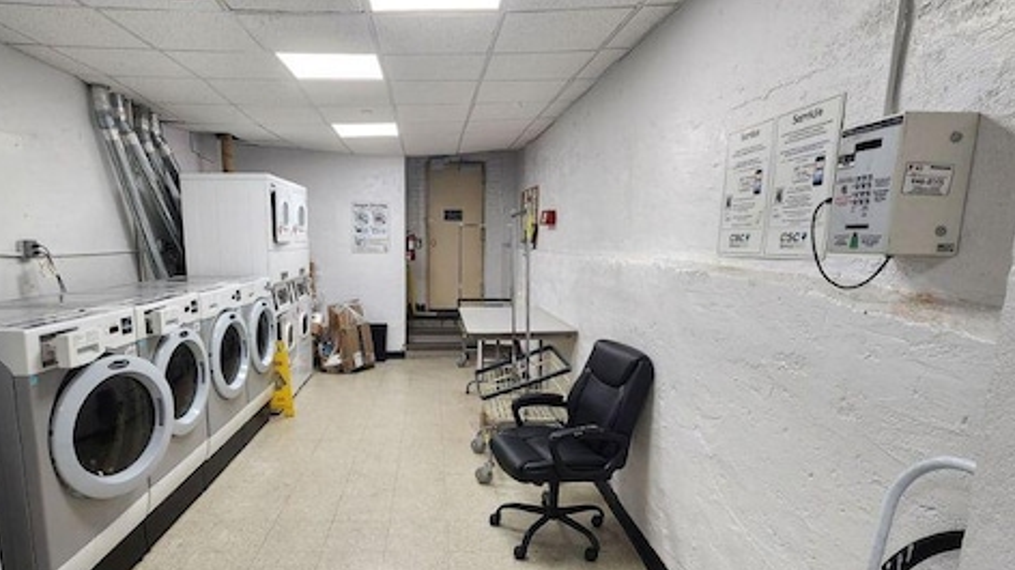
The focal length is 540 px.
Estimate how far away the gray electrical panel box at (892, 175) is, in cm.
100.7
